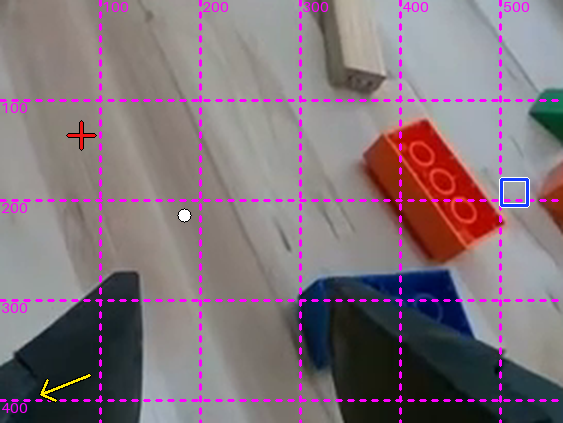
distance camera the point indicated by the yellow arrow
6.3 centimetres
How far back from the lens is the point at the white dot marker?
28.1 centimetres
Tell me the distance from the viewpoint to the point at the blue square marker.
37.4 centimetres
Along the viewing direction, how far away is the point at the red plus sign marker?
27.8 centimetres
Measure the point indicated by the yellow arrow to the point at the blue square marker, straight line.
34.3 centimetres
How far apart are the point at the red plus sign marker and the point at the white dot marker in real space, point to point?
5.7 centimetres
